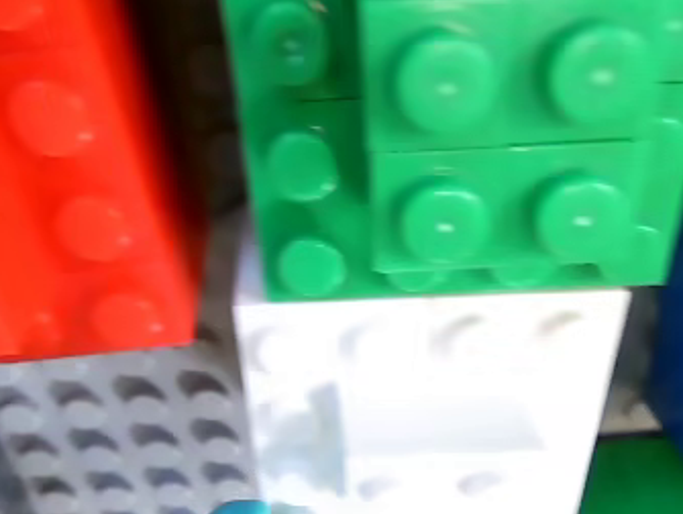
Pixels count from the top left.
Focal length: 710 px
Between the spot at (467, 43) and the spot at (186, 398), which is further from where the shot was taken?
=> The spot at (186, 398).
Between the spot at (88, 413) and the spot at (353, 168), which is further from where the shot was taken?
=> The spot at (88, 413).
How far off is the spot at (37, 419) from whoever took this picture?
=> 3.3 inches.
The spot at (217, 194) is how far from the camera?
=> 2.8 inches.
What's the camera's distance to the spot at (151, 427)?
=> 3.4 inches.
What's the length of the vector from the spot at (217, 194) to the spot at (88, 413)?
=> 1.3 inches.
